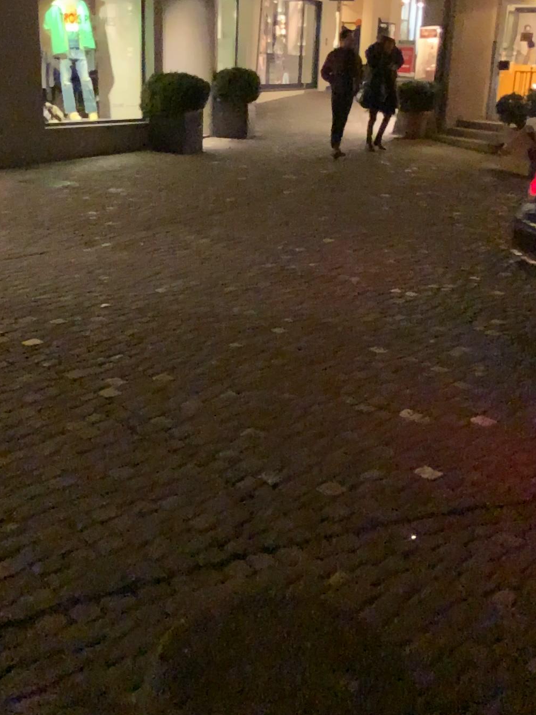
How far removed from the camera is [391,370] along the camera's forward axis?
14.0 ft

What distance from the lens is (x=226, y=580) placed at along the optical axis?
8.27ft

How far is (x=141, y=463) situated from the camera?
319 cm

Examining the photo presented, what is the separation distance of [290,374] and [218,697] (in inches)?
109

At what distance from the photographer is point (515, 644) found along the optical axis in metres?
2.25

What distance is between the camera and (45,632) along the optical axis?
7.30ft

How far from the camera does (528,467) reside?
3322mm

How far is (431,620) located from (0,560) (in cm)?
128

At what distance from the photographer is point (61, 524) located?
2.76m

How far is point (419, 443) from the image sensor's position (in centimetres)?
349

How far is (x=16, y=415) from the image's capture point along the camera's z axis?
3.53m

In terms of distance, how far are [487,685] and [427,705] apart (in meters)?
0.20

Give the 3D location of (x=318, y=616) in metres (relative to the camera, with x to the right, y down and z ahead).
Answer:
(0.10, 0.52, 1.68)

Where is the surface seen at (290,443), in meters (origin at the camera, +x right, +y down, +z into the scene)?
(0.09, 0.35, 3.43)

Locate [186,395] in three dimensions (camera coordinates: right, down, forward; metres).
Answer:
(-0.37, 0.17, 3.83)
